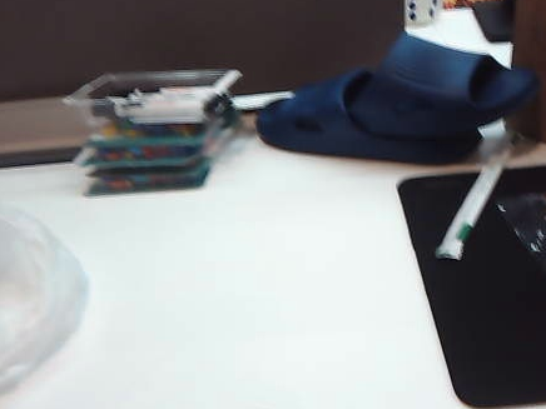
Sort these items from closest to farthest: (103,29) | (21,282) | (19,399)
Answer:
1. (19,399)
2. (21,282)
3. (103,29)

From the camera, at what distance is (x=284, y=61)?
2.520 feet

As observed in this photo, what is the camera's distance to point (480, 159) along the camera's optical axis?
57.3cm

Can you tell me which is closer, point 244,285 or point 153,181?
point 244,285

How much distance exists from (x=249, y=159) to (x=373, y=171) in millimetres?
150

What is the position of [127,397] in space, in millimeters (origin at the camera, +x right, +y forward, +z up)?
(-90, 363, -120)

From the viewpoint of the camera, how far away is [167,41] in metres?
0.77

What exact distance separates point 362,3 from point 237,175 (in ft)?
0.94

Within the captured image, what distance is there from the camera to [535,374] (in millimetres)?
321

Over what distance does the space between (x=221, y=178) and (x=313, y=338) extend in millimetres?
283

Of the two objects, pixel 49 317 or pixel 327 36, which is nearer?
pixel 49 317

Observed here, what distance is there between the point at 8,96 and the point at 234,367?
62.2cm

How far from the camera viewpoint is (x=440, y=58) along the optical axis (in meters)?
0.57

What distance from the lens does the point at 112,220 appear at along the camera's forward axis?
0.57 m

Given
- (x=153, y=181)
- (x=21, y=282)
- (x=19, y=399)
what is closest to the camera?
(x=19, y=399)

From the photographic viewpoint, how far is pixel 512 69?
1.857 feet

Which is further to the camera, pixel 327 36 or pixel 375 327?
pixel 327 36

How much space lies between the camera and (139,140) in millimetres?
638

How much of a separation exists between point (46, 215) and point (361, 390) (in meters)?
0.40

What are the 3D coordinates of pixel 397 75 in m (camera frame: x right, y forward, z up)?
(0.124, 0.560, 0.129)

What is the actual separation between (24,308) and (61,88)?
1.426ft

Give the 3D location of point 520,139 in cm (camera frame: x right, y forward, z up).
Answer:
(26.9, 60.3, 7.1)

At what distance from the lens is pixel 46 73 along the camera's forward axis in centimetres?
80.4
